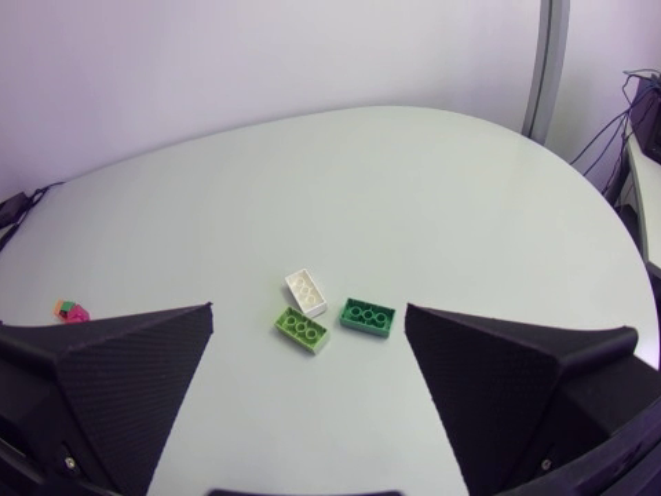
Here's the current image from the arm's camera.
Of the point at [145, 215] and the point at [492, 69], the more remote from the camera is the point at [492, 69].
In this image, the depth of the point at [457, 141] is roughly 62 centimetres.
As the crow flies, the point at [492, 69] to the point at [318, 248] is 73 centimetres.
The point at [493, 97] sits 77 centimetres from the camera.
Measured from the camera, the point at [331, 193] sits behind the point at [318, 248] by 8 centimetres.
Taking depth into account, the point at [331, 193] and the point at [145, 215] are 40 centimetres apart.
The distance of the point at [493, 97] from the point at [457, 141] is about 34 centimetres.
